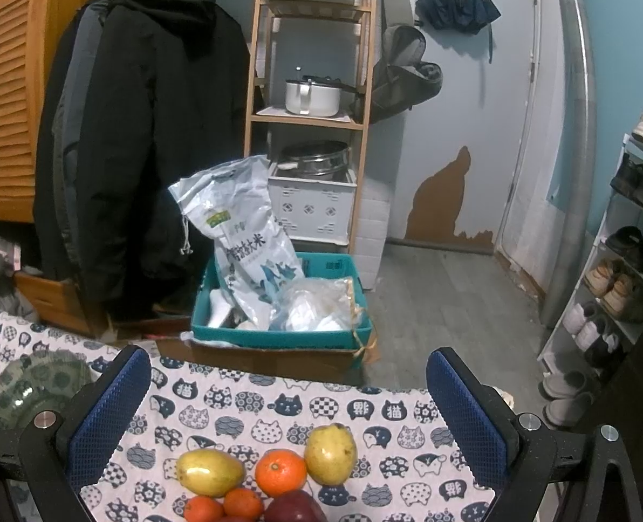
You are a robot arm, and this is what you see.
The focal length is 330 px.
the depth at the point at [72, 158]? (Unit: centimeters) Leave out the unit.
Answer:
53.4
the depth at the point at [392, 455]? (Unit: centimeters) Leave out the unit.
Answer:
39.7
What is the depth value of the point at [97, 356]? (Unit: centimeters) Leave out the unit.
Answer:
44.0
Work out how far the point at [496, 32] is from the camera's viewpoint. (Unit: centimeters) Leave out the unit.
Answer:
120.0
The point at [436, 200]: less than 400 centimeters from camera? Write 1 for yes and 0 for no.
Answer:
1
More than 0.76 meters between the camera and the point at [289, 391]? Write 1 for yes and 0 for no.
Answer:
0
